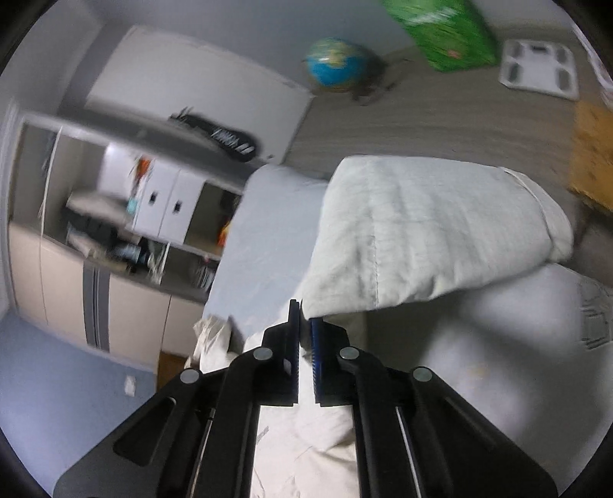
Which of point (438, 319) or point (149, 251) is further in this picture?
point (149, 251)

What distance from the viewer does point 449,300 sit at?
164mm

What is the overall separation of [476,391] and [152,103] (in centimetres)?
228.5

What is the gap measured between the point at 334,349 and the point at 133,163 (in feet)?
6.52

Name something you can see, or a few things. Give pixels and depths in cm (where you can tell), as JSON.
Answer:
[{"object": "green bag", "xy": [444, 30]}, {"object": "white scale", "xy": [540, 69]}, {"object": "globe", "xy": [335, 63], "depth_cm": 87.4}, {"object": "wooden board", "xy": [593, 149]}]

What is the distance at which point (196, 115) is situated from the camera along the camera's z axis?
1.54 m

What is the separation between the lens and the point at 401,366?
0.593ft

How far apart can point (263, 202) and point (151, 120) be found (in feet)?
5.40

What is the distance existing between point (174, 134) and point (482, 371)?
83.45 inches

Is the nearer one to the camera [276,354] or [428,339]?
[276,354]

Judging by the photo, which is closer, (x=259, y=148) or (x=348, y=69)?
(x=348, y=69)

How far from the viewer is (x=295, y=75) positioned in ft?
5.28

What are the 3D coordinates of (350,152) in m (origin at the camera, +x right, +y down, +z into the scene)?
(0.240, -0.527, 1.171)

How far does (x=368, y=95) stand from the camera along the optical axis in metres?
1.15

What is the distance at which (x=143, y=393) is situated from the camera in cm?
138.4

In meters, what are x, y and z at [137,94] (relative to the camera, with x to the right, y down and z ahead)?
(-1.411, -1.310, 1.255)

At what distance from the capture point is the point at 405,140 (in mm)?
861

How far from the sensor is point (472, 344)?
0.437 ft
